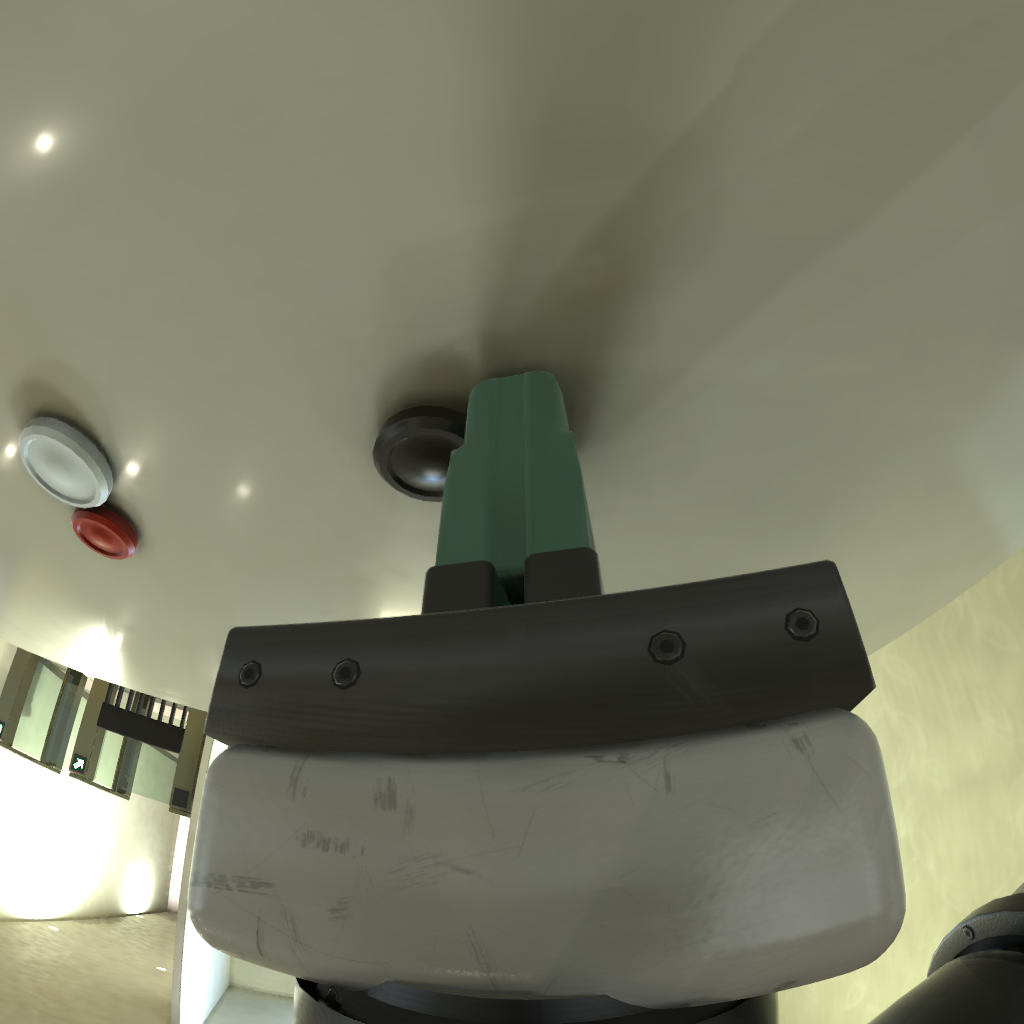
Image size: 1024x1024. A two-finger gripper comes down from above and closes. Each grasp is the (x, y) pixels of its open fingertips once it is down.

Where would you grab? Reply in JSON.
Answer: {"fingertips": [[6, 404], [133, 507]]}

